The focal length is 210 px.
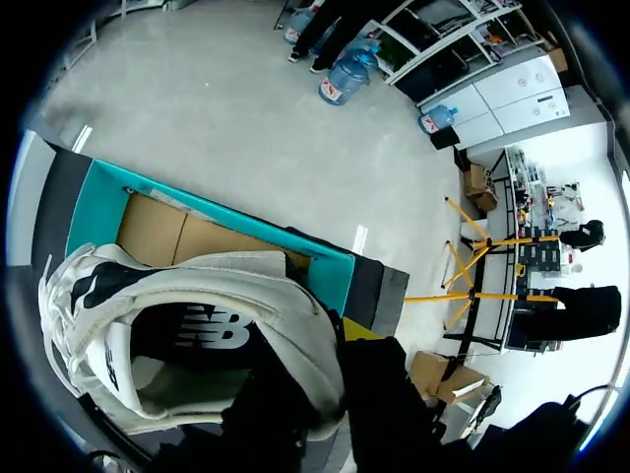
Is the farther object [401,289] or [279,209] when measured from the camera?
[279,209]

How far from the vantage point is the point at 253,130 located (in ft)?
3.612

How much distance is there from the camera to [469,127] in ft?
5.879

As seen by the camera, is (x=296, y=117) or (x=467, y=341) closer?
(x=296, y=117)

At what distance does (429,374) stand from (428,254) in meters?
1.120

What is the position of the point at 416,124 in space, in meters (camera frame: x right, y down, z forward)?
(0.966, -1.310, 1.885)

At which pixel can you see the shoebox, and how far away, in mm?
(227, 211), 206 mm

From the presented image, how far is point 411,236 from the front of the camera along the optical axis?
166.1 cm

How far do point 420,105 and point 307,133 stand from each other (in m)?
1.655

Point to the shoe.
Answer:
[198, 326]

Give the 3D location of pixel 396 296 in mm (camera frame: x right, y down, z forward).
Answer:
(176, 142, 520)

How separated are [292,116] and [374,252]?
1.128m

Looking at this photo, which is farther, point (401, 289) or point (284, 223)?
point (284, 223)

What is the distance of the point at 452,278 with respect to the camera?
5.949 ft

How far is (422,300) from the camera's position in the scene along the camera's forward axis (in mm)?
1456

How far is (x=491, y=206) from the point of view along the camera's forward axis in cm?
217.6

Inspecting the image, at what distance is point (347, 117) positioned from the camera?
1.443 m

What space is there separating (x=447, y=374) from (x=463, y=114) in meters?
2.830

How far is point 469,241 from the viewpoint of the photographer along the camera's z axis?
209.0 centimetres
